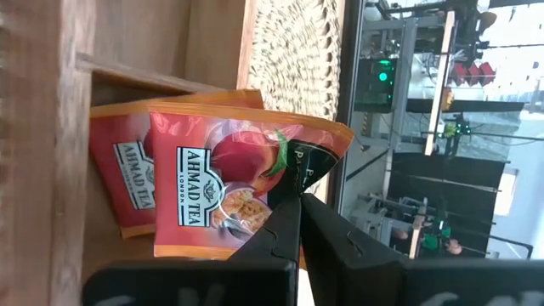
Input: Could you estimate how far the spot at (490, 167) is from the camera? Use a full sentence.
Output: The distance between the lens and the spot at (490, 167) is 305 cm.
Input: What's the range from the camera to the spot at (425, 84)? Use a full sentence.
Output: The distance between the lens and the spot at (425, 84) is 261 cm.
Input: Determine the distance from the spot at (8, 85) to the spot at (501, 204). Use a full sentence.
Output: The direct distance between the spot at (8, 85) and the spot at (501, 204) works out to 409 cm.
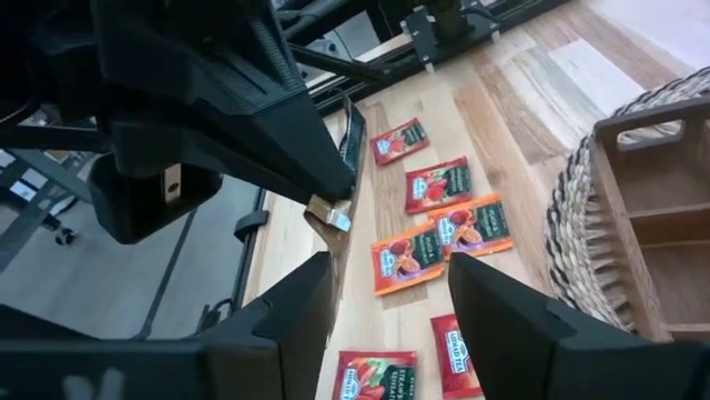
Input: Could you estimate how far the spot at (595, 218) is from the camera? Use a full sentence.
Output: The distance between the lens and the spot at (595, 218) is 30 cm.
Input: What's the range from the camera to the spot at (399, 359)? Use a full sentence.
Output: The distance between the lens and the spot at (399, 359) is 30 cm.
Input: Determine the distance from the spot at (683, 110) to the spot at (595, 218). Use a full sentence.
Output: The direct distance between the spot at (683, 110) and the spot at (595, 218) works out to 10 cm.
